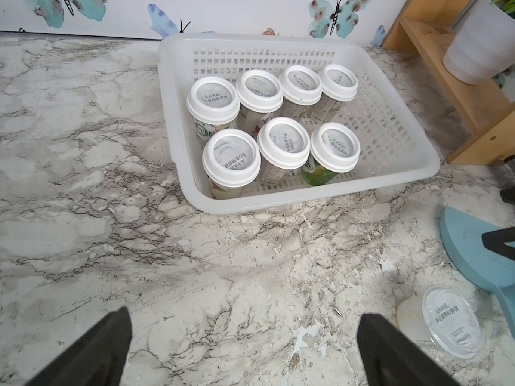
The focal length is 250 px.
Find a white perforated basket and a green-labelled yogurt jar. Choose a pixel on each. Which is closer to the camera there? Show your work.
White perforated basket: at (398, 158), depth ≈ 36.3 cm
Green-labelled yogurt jar: at (333, 158), depth ≈ 31.1 cm
Comparison: 31.1 < 36.3
Closer to the camera: green-labelled yogurt jar
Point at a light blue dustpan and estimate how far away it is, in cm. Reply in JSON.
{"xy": [495, 273], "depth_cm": 38.1}
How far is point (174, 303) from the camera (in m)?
0.287
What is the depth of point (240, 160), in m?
0.297
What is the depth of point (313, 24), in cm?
59.5
